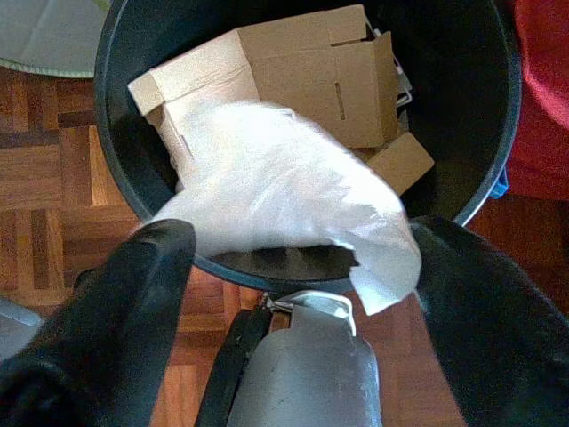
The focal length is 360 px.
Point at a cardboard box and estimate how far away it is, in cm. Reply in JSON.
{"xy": [315, 64], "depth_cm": 34.9}
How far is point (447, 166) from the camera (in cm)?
31.5
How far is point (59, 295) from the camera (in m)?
0.59
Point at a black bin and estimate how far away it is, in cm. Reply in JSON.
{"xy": [455, 51], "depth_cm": 29.6}
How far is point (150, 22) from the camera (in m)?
0.29
